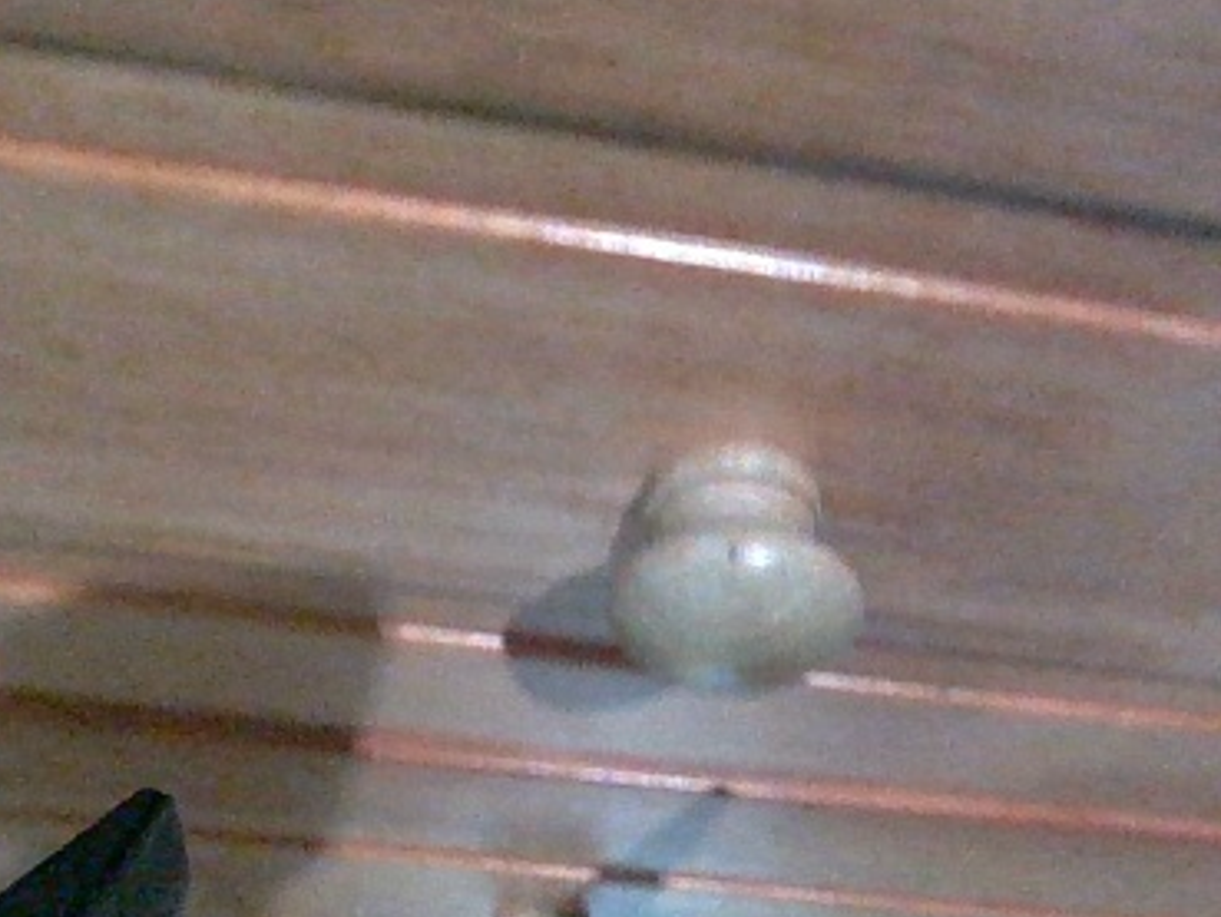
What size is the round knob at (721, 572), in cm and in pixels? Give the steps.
Physical size ≈ 2.3 cm
Edges: (675, 466), (770, 685)
Apparent size = sqrt((770 - 675)^2 + (685 - 466)^2) = 239 px
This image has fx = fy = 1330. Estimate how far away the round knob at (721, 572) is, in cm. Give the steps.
Depth = focal length * physical size / apparent size = 1330 * 2.3 / 239 = 12.8 cm
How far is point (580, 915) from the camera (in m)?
0.247
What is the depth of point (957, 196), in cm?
10.1
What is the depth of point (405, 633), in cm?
16.1
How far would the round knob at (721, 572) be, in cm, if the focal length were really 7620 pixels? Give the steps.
Depth = focal length * physical size / apparent size = 7620 * 2.3 / 239 = 73.3 cm
